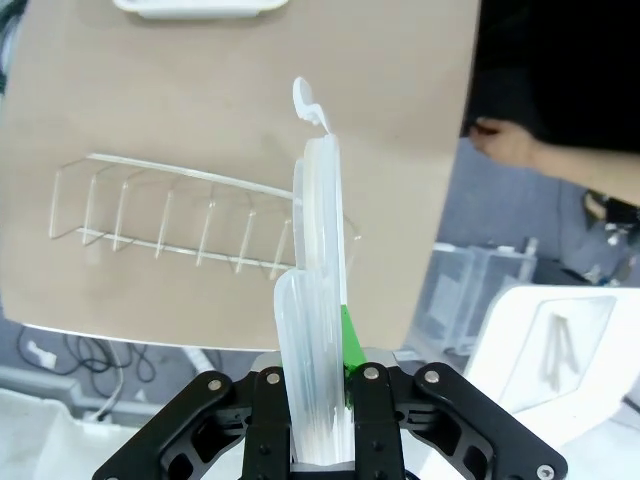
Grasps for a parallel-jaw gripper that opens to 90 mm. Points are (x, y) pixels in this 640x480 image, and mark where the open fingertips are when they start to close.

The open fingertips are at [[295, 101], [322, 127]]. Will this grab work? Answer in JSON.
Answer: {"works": false, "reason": "finger_hits_object"}

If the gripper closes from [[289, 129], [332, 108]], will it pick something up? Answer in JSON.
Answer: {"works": true}

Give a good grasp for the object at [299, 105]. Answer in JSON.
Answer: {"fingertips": [[284, 117], [329, 104]]}

